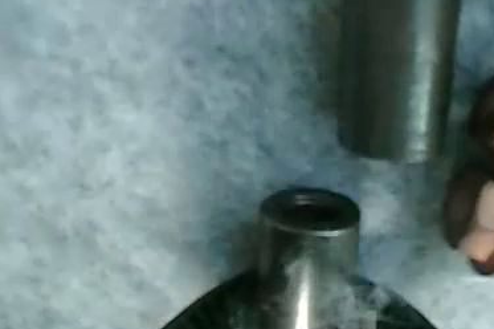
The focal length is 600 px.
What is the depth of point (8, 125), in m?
0.103
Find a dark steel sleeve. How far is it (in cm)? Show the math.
Pixel: (306, 260)
Opposite edges: (258, 290), (353, 294)
Size in the image = √((353 − 258)² + (294 − 290)²) = 95 px
Real size ≈ 1.6 cm
Distance from the camera = focal length × real size ÷ size in the image = 600 × 1.6 ÷ 95 = 10.1 cm
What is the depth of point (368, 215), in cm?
11.1
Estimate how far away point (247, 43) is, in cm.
9.8
